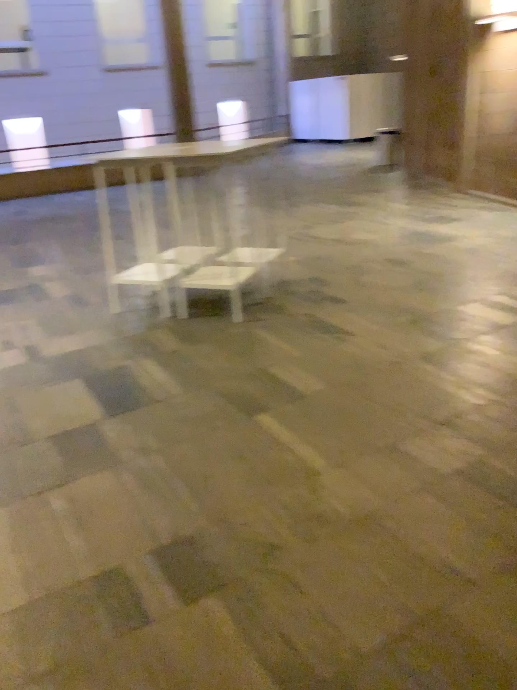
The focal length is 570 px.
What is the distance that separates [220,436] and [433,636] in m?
1.36

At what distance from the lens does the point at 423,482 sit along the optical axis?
233 centimetres

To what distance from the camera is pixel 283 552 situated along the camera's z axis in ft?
6.64

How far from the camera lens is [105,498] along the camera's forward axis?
2.37m

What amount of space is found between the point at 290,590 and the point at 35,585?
875mm

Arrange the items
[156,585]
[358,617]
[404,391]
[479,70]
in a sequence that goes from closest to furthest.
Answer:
[358,617]
[156,585]
[479,70]
[404,391]

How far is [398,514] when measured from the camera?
7.09 ft

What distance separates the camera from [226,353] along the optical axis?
3.69m

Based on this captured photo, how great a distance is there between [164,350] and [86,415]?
87 cm

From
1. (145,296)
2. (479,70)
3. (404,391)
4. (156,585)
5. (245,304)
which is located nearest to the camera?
(156,585)

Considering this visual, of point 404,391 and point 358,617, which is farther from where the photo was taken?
point 404,391

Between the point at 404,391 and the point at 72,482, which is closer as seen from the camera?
the point at 72,482

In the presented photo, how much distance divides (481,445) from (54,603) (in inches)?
72.3

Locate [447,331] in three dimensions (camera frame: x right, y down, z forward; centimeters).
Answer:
(124, -4, 375)

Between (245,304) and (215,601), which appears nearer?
(215,601)

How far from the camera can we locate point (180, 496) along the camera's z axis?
236 cm

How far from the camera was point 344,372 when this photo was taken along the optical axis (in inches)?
130

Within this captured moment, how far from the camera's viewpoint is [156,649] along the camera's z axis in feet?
5.54

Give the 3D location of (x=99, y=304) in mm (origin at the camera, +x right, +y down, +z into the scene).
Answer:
(-1326, -276, 4824)

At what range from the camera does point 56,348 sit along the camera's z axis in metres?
3.95

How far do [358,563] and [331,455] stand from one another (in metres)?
0.65

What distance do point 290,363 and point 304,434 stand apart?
792 mm

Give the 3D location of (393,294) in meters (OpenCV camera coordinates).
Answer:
(1.06, -0.34, 4.46)
